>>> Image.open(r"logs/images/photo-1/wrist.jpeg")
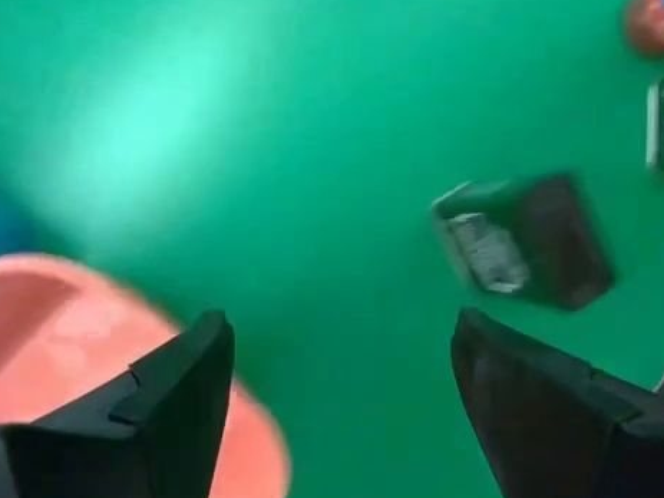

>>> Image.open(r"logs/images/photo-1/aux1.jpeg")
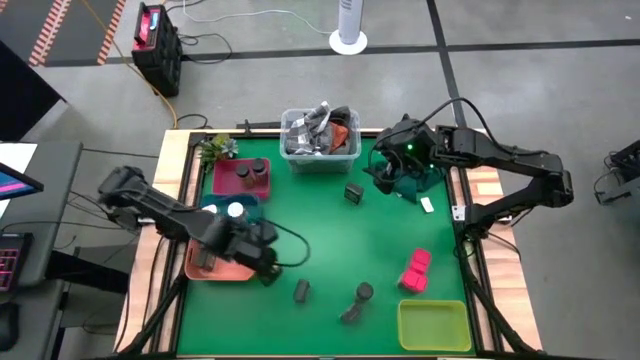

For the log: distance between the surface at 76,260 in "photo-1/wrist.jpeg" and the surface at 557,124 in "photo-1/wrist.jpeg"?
0.288 m
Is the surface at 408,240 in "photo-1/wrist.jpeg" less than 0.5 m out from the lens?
yes
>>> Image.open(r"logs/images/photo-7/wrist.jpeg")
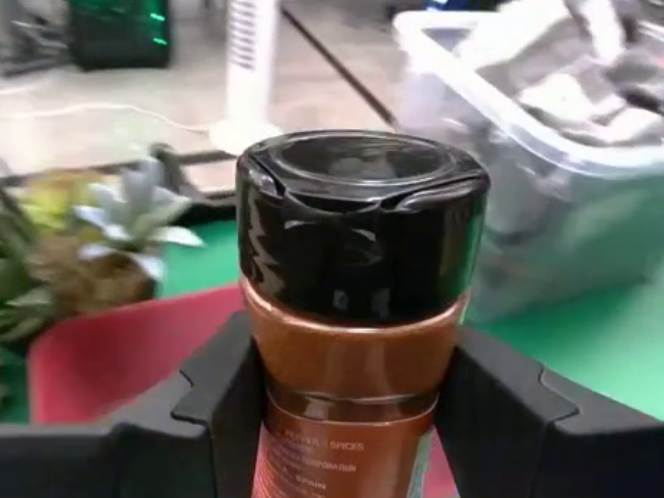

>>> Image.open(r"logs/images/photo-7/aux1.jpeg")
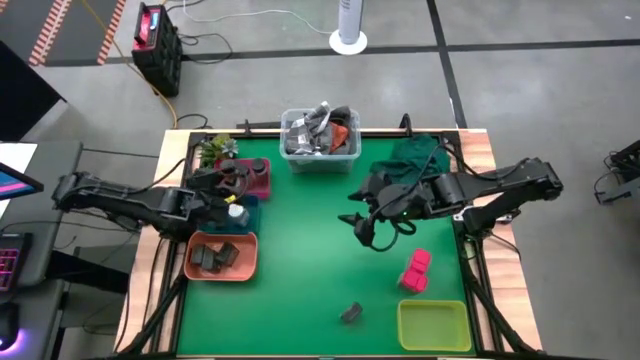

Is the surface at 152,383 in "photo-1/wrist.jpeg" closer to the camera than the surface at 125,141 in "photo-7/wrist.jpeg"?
yes
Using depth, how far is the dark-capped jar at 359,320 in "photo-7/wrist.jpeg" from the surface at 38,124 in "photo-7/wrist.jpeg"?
2.428 m
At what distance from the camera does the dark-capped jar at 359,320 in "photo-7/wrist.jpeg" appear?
0.072 m
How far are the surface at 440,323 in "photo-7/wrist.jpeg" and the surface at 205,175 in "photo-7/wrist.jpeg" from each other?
1.909 m
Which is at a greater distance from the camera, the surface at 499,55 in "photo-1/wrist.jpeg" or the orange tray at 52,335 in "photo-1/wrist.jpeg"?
the surface at 499,55 in "photo-1/wrist.jpeg"
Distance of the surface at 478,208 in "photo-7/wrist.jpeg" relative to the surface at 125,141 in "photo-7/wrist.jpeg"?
2.196 m
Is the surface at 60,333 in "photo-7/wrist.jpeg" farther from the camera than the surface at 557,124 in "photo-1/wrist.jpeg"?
no
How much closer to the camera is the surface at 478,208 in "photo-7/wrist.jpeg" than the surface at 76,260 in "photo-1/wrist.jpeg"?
0.162 m
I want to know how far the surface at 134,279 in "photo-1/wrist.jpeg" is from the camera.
0.244 m
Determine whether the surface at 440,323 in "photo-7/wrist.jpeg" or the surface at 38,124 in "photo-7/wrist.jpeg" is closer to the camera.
the surface at 440,323 in "photo-7/wrist.jpeg"
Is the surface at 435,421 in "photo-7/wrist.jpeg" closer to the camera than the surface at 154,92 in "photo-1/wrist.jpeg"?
yes
